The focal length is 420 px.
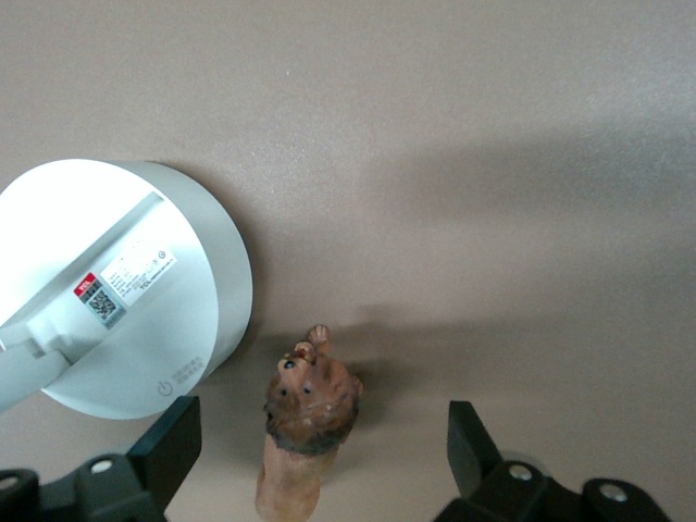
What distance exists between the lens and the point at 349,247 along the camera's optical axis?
0.639ft

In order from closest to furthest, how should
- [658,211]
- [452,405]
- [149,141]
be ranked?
1. [452,405]
2. [658,211]
3. [149,141]

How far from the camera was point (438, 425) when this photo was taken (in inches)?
8.06

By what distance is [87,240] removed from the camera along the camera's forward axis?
180 millimetres

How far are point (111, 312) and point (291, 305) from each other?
84 mm

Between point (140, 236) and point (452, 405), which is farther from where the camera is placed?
point (140, 236)

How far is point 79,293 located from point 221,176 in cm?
8.6

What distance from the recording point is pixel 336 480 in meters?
0.221

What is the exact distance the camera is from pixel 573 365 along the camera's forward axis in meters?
0.188

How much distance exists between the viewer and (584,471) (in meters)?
0.197

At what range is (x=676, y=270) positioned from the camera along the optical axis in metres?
0.173

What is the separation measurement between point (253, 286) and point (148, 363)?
0.058 metres

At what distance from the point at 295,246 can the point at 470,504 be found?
13.7 cm

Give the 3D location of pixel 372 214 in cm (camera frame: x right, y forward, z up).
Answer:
(0.9, 19.0, 2.3)

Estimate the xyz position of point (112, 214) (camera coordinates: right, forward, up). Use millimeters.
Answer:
(-100, 175, 21)

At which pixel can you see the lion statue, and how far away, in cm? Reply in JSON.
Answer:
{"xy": [311, 411], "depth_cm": 13.7}

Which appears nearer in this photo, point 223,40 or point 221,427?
point 223,40

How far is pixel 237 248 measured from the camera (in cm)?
19.5
